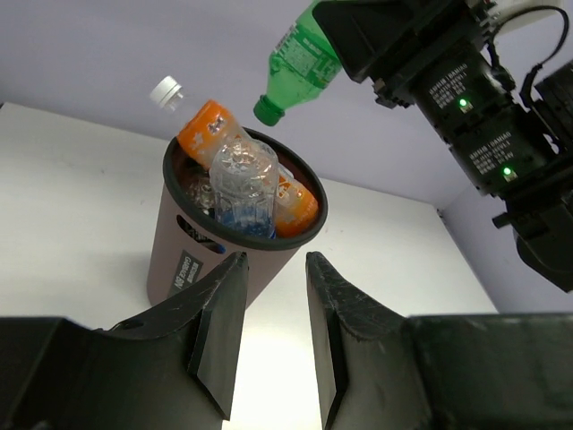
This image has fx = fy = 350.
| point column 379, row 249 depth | 82.2cm |
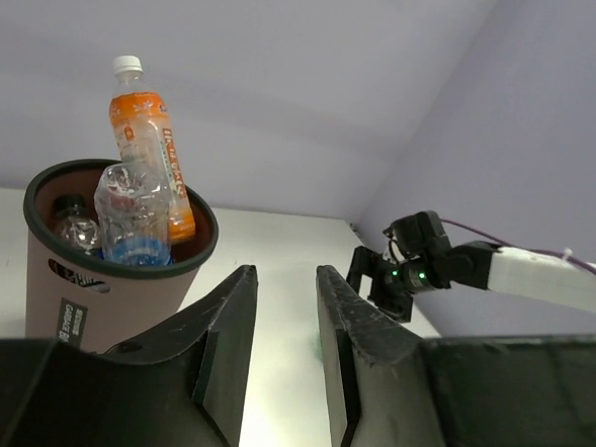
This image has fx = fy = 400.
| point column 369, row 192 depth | 118.7cm |
